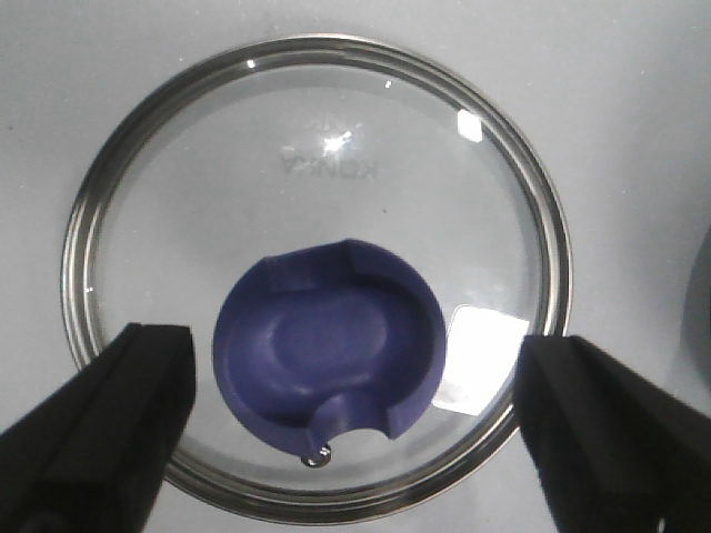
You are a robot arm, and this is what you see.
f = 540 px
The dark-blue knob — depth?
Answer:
151mm
